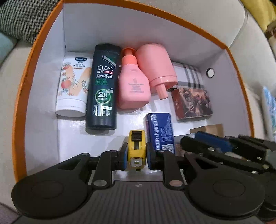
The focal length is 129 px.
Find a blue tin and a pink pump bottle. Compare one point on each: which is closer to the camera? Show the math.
Blue tin: pixel (160, 134), depth ≈ 19.7 cm
Pink pump bottle: pixel (134, 83), depth ≈ 16.6 cm
Depths: 16.6 < 19.7
Answer: pink pump bottle
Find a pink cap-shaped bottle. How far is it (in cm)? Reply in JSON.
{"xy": [155, 69], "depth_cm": 17.9}
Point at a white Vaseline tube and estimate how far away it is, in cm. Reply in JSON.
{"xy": [72, 86], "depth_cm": 14.7}
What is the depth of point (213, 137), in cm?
14.0
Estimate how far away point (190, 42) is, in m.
0.18
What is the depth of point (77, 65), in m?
0.17
